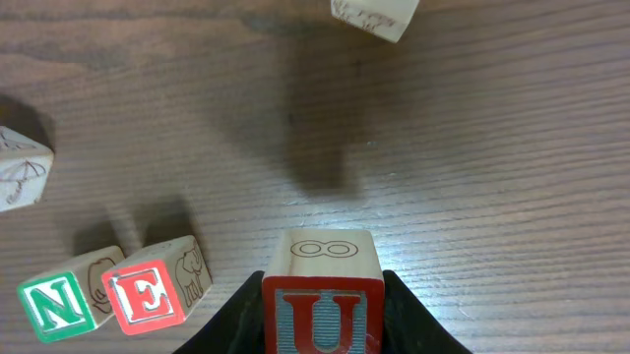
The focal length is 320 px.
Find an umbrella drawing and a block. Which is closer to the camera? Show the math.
Umbrella drawing: pixel (18, 173), depth ≈ 14.4 cm
Block: pixel (322, 280), depth ≈ 7.2 cm
Comparison: 7.2 < 14.4
Closer to the camera: block
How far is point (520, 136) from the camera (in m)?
0.14
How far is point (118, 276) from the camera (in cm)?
13.4
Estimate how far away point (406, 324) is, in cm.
6.5
